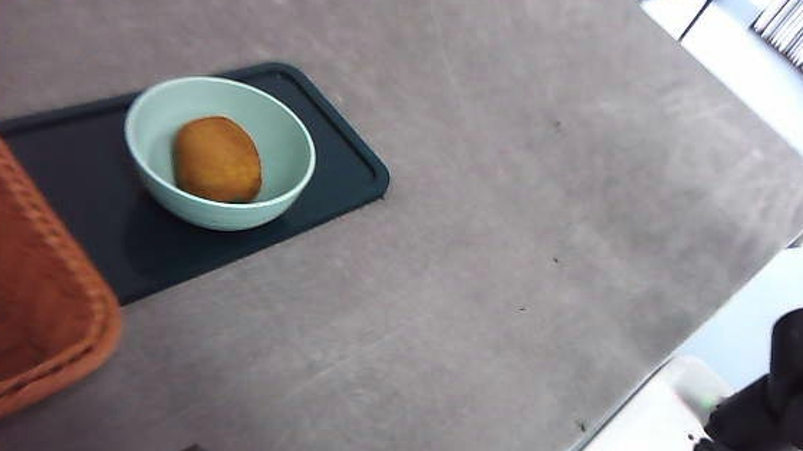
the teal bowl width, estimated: 12.2 cm.
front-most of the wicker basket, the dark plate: The wicker basket.
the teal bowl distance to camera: 44.0 cm.
